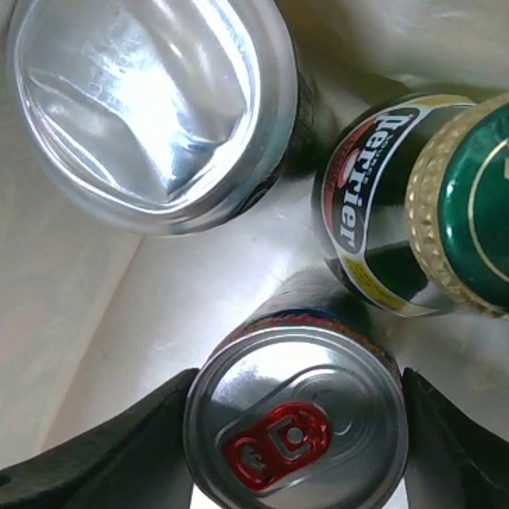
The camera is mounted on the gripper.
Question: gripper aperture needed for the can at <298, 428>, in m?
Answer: About 0.050 m

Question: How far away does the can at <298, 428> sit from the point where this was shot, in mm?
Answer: About 119 mm

